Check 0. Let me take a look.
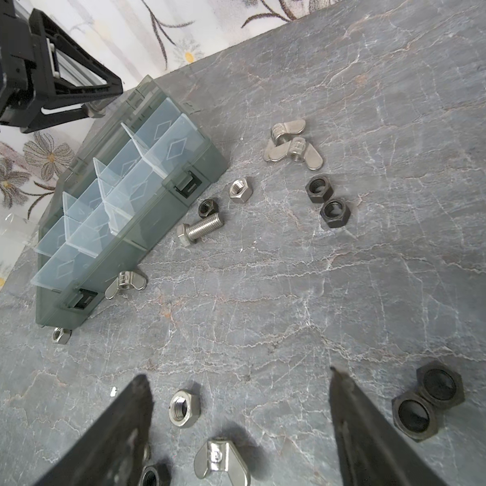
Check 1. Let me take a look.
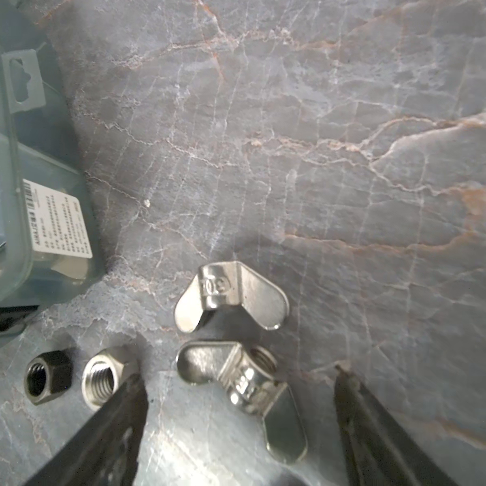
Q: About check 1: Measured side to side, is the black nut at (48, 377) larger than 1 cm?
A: Yep
